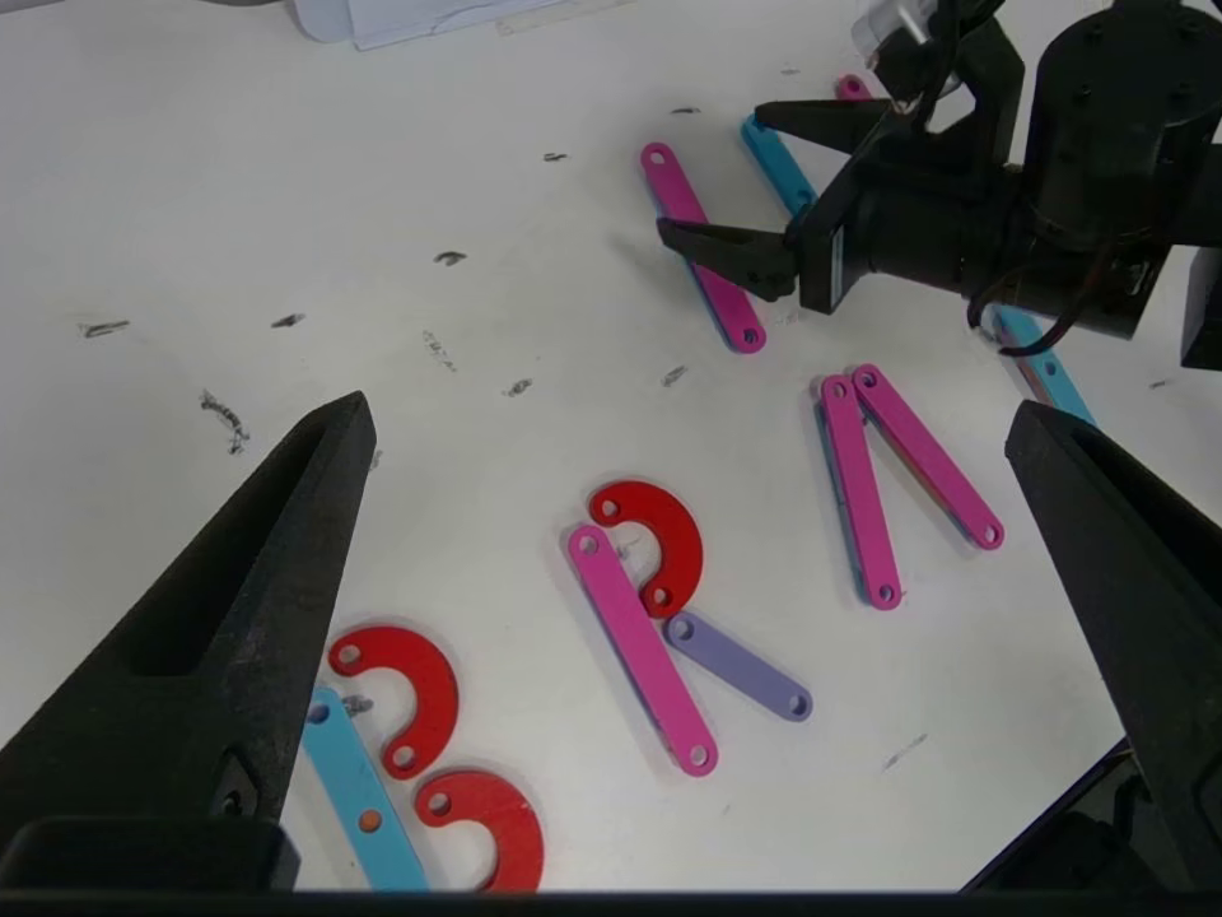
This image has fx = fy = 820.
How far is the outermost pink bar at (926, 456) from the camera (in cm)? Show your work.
Physical size ≈ 13.2 cm
Endpoints: (855, 369), (998, 545)
Size in pixels = √((998 − 855)² + (545 − 369)²) = 227 px
Depth = focal length × physical size ÷ size in pixels = 820 × 13.2 ÷ 227 = 47.7 cm
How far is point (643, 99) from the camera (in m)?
0.483
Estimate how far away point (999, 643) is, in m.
0.465
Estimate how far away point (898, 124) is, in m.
0.356
